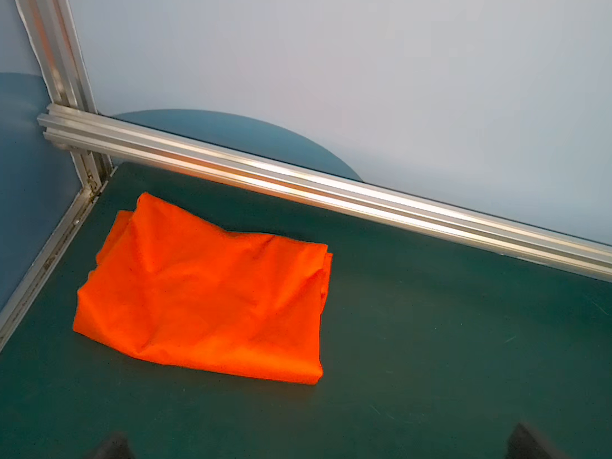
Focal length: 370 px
1. Estimate how far from the lens the cloth at (195, 296) is. Use metres.
0.411 m.
2. What is the maximum extent of the cloth at (195, 296) in metres?
0.240 m.
